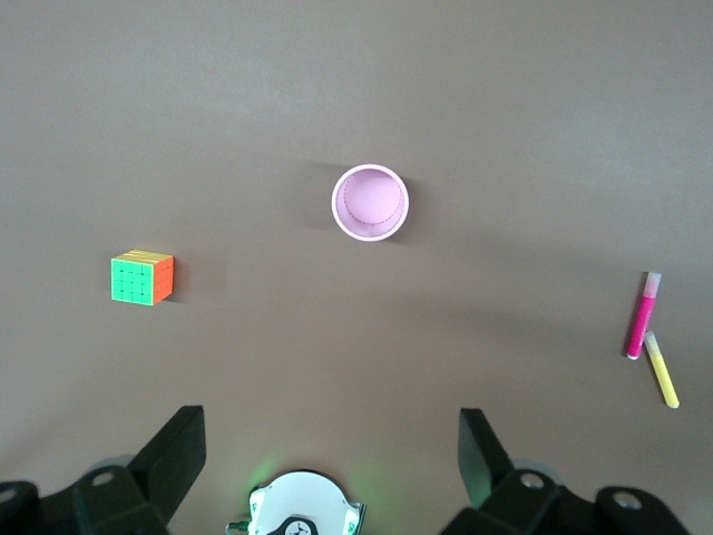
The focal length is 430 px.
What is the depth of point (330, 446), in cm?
70.9
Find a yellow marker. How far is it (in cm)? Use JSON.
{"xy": [652, 346], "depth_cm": 63.0}
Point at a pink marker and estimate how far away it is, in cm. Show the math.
Pixel: (647, 305)
Edge pixels: (632, 359), (656, 272)
Apparent size = sqrt((656 - 632)^2 + (359 - 272)^2) = 90 px
Actual size: about 13.2 cm
Depth = focal length * actual size / apparent size = 430 * 13.2 / 90 = 63.1 cm
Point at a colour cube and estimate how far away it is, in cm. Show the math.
Pixel: (142, 273)
Edge pixels: (142, 251), (142, 303)
Apparent size = 303 - 251 = 52 px
Actual size: about 7.7 cm
Depth = focal length * actual size / apparent size = 430 * 7.7 / 52 = 63.7 cm
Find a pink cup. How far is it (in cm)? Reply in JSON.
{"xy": [370, 197], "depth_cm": 59.6}
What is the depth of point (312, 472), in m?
0.72
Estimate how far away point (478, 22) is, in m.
0.54
